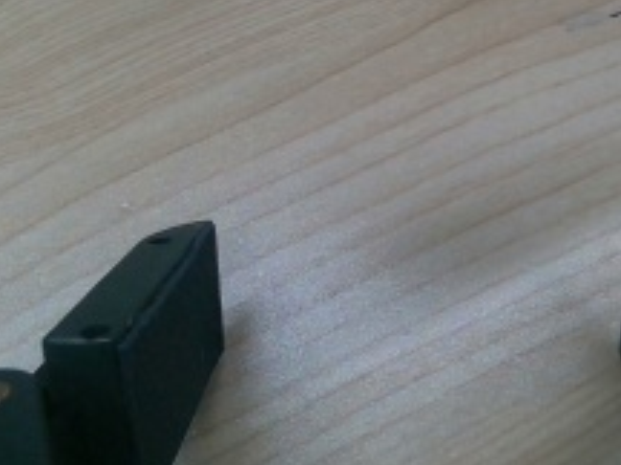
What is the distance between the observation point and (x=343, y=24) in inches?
5.65

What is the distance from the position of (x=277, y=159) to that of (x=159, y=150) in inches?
0.95

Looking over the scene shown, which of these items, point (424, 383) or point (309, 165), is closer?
point (424, 383)

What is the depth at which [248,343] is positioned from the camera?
0.108 m

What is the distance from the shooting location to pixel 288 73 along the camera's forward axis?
13.7 centimetres

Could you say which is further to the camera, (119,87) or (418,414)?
(119,87)

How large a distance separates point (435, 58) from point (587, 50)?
0.113 feet

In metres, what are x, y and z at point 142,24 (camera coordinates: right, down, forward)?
(-0.038, -0.048, 0.147)

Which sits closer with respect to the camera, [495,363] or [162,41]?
[495,363]

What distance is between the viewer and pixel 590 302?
0.107 meters

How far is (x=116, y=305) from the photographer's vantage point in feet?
0.231

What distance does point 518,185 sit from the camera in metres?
0.119

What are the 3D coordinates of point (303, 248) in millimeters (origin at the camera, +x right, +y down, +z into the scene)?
(-1, 3, 116)

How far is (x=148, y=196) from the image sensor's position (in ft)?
0.407

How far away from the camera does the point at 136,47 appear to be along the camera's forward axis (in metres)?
0.144

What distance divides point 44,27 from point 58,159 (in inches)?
1.54

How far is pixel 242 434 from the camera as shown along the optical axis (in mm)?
101

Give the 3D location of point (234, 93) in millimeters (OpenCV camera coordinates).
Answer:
(-16, -30, 135)

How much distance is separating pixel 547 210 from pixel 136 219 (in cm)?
7.8

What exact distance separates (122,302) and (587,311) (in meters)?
0.078

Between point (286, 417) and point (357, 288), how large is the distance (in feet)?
0.084
